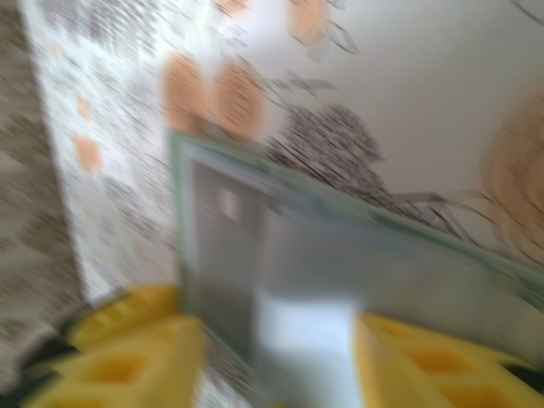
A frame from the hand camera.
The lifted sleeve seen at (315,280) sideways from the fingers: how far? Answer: 0.4 inches right
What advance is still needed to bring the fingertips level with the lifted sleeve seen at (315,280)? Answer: 0.4 inches
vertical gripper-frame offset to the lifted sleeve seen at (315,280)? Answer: 0.4 inches up
